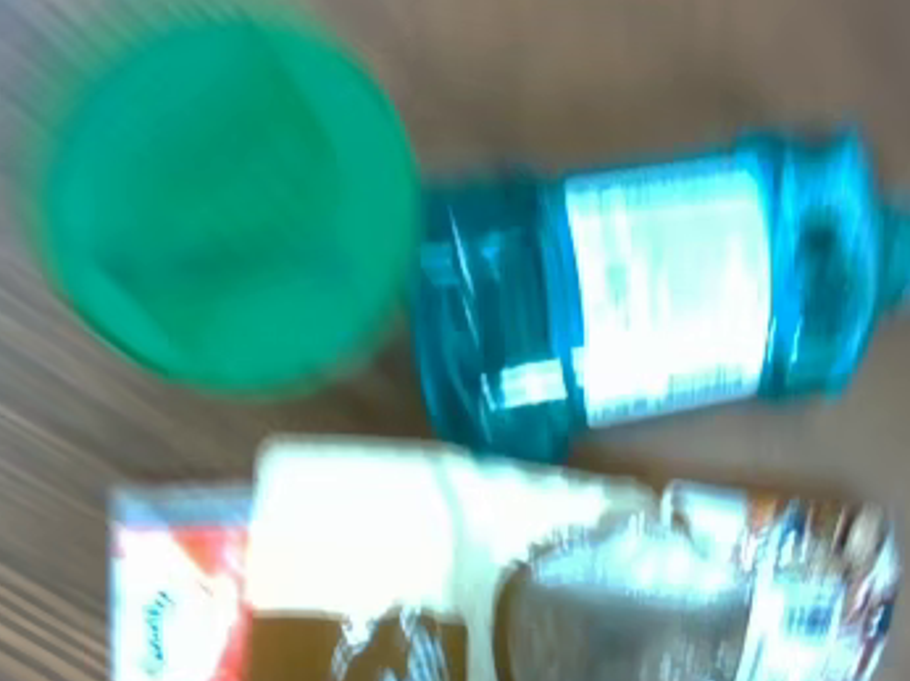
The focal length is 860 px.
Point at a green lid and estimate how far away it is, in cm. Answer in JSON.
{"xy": [222, 209], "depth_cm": 14.8}
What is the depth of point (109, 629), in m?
0.248
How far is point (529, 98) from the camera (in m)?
0.239
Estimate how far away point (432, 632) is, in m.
0.243
